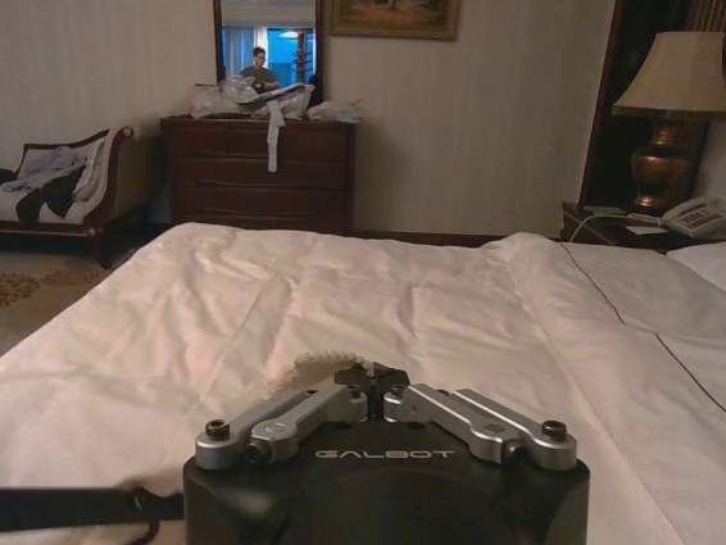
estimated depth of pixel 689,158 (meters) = 2.2
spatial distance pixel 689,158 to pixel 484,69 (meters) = 1.6
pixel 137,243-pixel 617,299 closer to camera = pixel 617,299
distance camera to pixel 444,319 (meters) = 1.1
